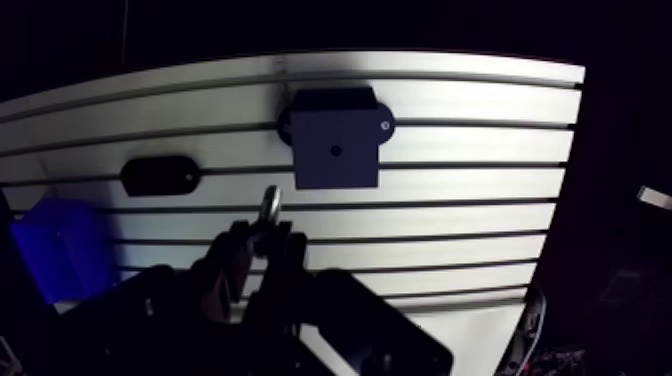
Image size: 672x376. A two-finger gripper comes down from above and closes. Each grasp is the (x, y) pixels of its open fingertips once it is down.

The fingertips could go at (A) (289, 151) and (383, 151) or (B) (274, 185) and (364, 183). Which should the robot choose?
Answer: A

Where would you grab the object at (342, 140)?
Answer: [[287, 138], [384, 136]]

